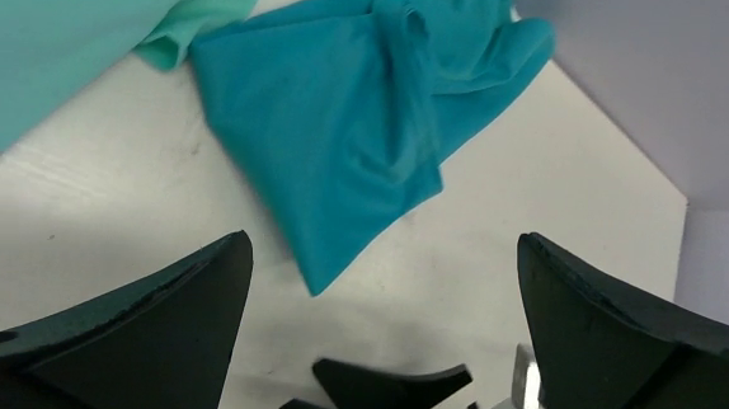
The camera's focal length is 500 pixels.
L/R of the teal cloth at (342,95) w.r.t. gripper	left
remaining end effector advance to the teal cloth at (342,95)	8.2 inches
